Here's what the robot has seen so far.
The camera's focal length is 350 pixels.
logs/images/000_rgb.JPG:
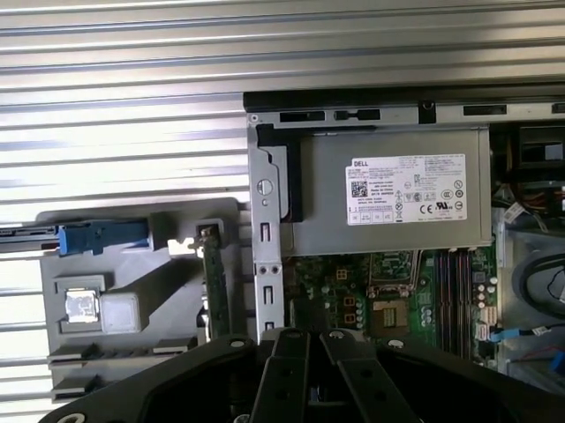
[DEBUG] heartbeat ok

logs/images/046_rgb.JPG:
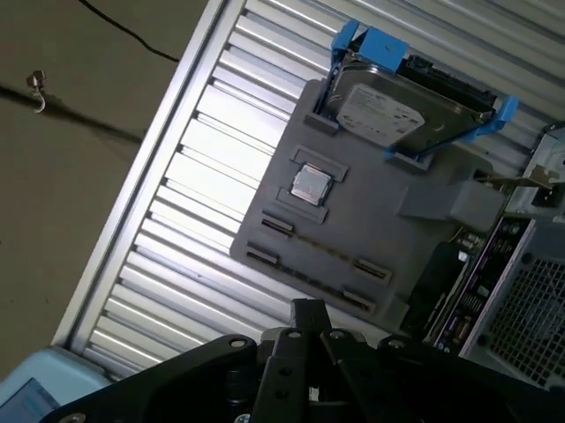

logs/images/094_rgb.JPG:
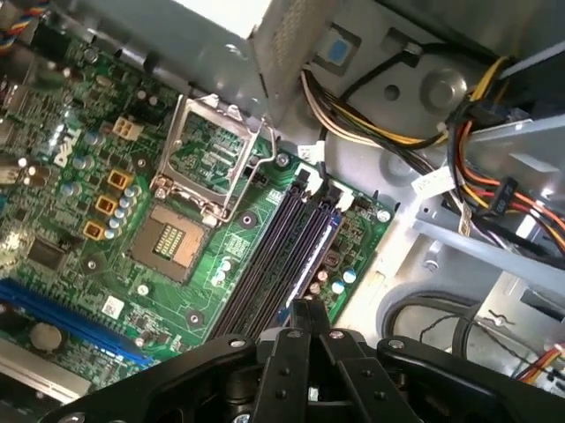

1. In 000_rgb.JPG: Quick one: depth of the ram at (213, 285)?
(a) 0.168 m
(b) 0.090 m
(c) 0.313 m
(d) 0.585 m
c
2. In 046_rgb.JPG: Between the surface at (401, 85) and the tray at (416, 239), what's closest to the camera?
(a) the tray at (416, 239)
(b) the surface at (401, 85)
b
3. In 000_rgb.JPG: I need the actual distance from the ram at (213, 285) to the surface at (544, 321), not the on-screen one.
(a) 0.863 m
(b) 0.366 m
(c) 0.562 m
b
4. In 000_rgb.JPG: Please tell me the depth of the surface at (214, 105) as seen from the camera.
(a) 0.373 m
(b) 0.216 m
a
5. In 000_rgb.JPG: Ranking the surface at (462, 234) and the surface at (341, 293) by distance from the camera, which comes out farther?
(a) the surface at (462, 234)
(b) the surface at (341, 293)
b
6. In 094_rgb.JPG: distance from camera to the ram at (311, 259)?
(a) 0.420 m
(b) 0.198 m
b
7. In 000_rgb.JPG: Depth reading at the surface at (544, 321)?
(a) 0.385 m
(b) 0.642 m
a
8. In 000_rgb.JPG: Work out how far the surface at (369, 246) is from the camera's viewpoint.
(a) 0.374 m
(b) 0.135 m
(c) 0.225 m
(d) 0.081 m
c
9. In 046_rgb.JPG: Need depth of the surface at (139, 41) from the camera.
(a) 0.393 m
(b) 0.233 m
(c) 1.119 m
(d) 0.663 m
c
